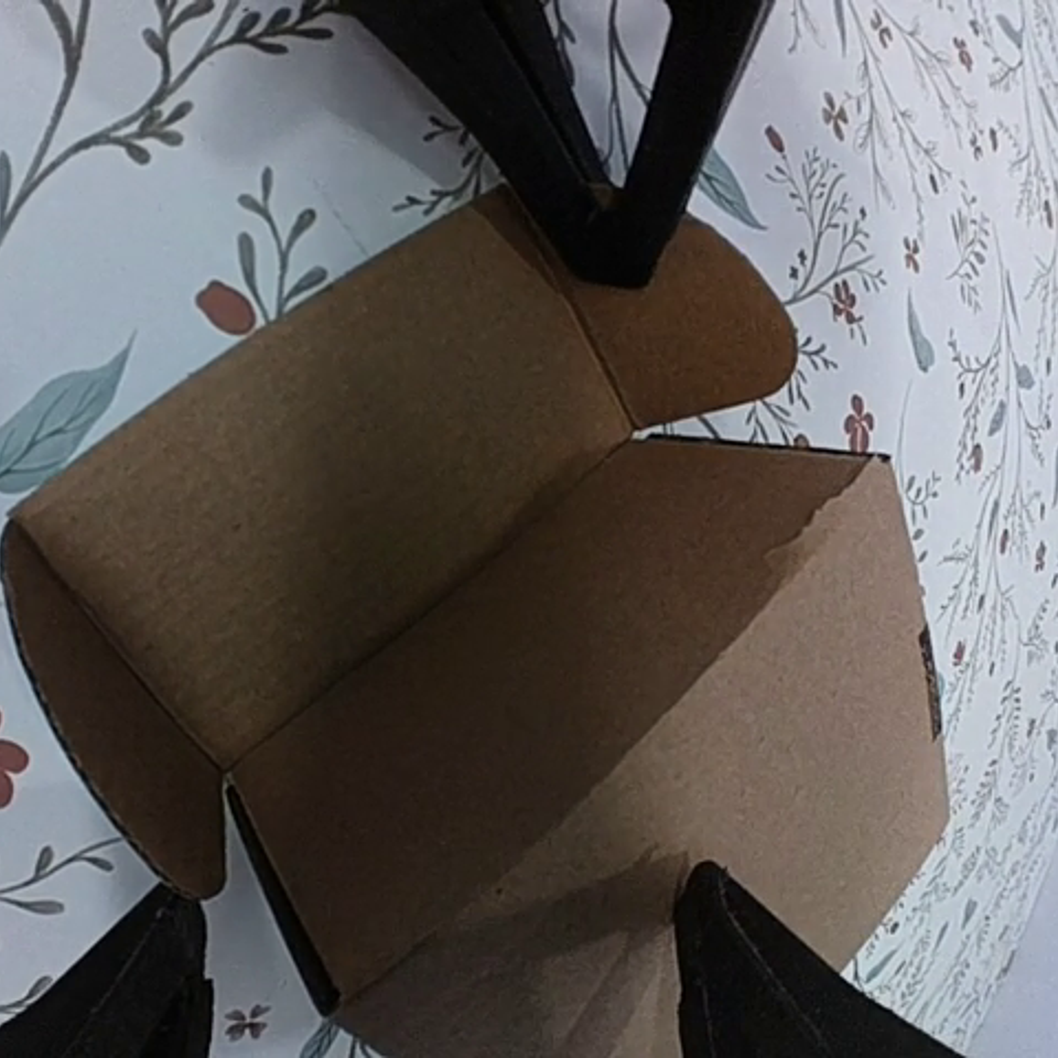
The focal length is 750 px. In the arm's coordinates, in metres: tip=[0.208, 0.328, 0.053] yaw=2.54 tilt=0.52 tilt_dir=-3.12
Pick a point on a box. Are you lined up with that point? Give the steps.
Box: at (450, 640)
Where the gripper would land: (440, 912)
Offset right in the image ≈ 0.016 m
Offset up in the image ≈ 0.029 m
Image right, in the arm's axes = (cos(yaw), sin(yaw)) = (cos(2.54), sin(2.54)) = (-0.824, 0.566)
Image up, in the arm's axes = (-sin(yaw), cos(yaw)) = (-0.566, -0.824)
Move = offset right × image right + offset up × image up = 0.016 × (-0.824, 0.566) + 0.029 × (-0.566, -0.824) = (-0.030, -0.015) m
Target = tip + move = (0.208, 0.328) + (-0.030, -0.015) = (0.178, 0.313) m
Distance to move = √((-0.030)² + (-0.015)²) = 0.034 m
Lined up (within 0.02 m)? 0.034 ≥ 0.02, so no
